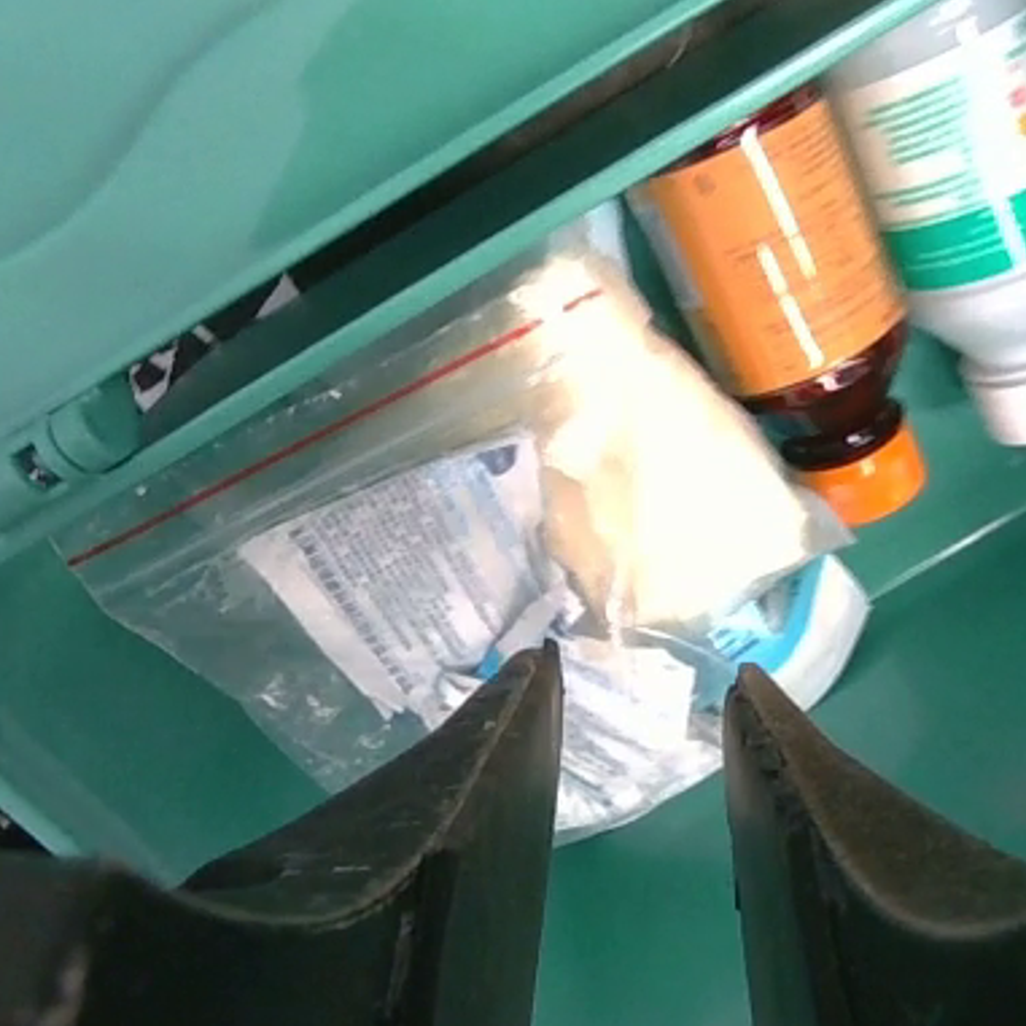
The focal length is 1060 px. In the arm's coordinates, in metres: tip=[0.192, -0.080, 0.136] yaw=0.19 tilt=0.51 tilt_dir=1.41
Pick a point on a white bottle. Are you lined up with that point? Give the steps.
White bottle: pixel (954, 103)
Where the gripper would land: (593, 547)
Offset right in the image ≈ 0.073 m
Offset up in the image ≈ 0.076 m
Image right, in the arm's axes = (cos(yaw), sin(yaw)) = (cos(0.19), sin(0.19)) = (0.982, 0.189)
Image up, in the arm's axes = (-sin(yaw), cos(yaw)) = (-0.189, 0.982)
Move = offset right * image right + offset up * image up = 0.073 * (0.982, 0.189) + 0.076 * (-0.189, 0.982) = (0.057, 0.088) m
Target = tip + move = (0.192, -0.080) + (0.057, 0.088) = (0.249, 0.008) m
Length of the move = sqrt(0.057^2 + 0.088^2) = 0.105 m
Lined up (within 0.02 m)? 0.105 >= 0.02, so no
